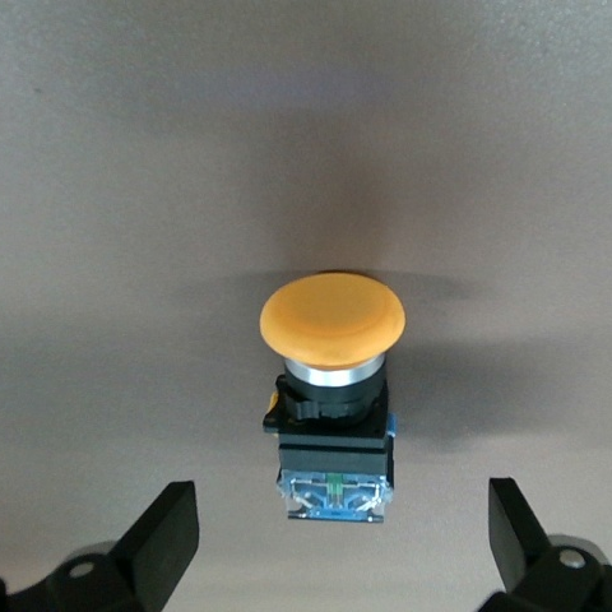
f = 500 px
The sideways and vertical offset from the gripper's axis to the button seen at column 332, row 342 is 0.001 m left and 0.054 m up.
